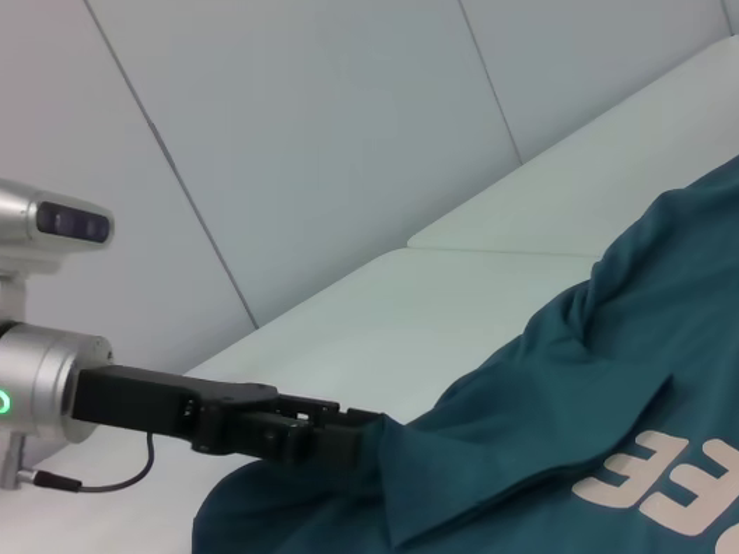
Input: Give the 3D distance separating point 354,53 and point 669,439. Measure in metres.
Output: 0.636 metres
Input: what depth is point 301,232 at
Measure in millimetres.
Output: 924 millimetres
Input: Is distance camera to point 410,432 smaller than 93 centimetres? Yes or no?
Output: yes
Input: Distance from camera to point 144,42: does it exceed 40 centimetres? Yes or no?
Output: yes
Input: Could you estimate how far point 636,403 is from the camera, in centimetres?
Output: 42.8 centimetres
